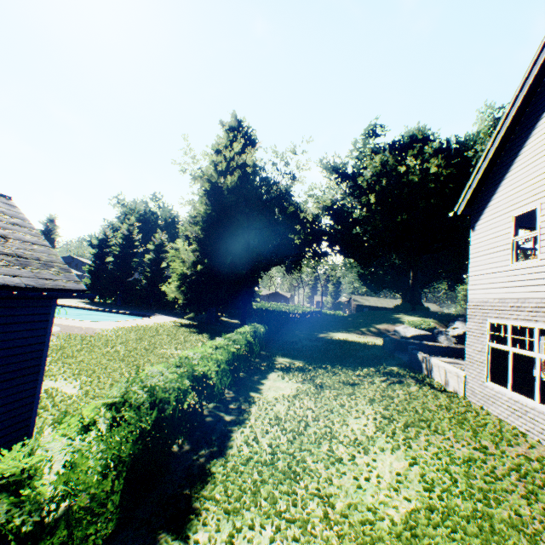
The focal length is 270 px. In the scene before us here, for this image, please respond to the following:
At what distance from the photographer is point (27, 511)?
8.82 feet

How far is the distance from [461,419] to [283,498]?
223 inches

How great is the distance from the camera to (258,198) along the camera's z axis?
84.5 feet

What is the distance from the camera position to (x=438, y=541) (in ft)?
12.4

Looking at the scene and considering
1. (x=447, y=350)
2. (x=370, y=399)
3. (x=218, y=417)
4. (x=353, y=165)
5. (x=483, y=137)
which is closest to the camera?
(x=218, y=417)

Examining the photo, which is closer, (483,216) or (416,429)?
(416,429)

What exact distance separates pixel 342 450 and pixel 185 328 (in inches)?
824

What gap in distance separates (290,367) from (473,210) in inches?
419

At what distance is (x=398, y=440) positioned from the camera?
6363mm

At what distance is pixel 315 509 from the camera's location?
4.50 meters

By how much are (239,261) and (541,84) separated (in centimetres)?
2536

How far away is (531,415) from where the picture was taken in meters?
6.89

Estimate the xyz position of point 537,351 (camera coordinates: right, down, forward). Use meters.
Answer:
(6.73, 2.00, 6.91)

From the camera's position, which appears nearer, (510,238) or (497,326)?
(510,238)

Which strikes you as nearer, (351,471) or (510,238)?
(351,471)

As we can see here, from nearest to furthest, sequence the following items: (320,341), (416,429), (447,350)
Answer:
(416,429) < (447,350) < (320,341)

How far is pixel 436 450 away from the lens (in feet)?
19.6

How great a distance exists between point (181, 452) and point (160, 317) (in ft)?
94.1

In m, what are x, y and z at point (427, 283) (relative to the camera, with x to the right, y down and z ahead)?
(33.68, 2.32, 59.38)

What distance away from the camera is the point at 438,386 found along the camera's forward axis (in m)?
10.8

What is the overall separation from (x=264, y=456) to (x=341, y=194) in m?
46.2

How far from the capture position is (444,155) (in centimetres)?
3534

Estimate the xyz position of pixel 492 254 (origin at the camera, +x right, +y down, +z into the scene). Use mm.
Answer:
(7232, -602, 8953)
